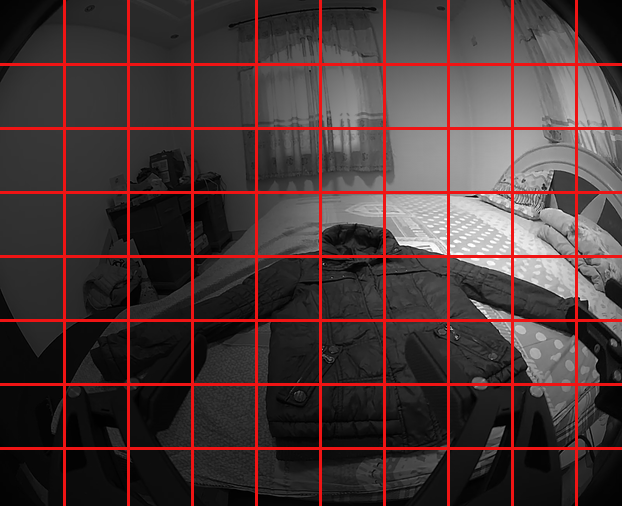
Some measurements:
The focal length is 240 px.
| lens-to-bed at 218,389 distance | 34 cm |
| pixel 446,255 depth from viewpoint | 61 cm |
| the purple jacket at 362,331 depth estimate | 40 cm |
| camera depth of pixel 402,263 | 61 cm |
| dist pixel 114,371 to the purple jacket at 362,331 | 47 cm |
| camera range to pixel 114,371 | 31 cm |
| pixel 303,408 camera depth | 28 cm |
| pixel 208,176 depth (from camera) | 215 cm |
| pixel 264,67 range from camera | 178 cm |
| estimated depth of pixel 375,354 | 35 cm |
